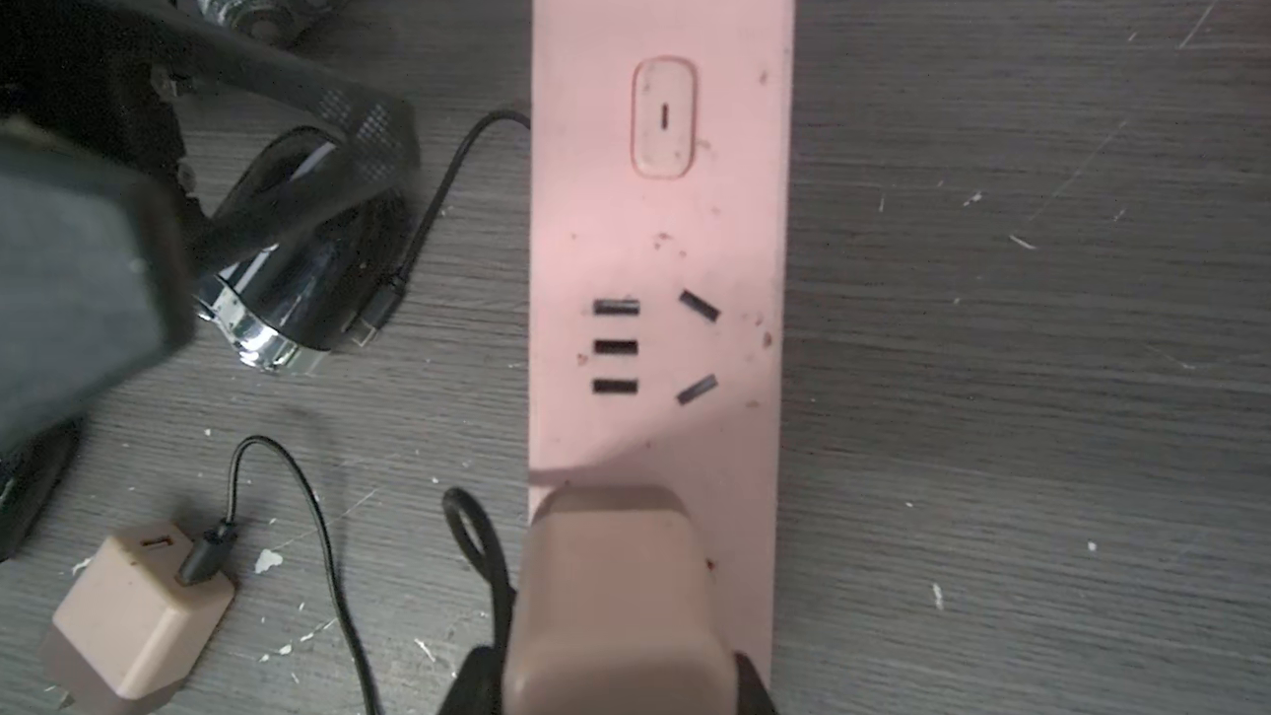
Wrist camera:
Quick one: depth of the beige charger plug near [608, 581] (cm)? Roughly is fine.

Approximately 8 centimeters.

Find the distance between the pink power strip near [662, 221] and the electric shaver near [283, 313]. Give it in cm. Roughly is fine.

Approximately 15 centimeters.

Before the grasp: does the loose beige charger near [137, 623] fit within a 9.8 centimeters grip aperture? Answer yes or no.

Yes.

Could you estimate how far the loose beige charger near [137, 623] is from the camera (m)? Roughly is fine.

Approximately 0.21 meters.

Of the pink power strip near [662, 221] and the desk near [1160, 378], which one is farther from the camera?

The desk.

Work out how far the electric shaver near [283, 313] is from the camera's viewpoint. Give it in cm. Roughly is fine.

Approximately 21 centimeters.

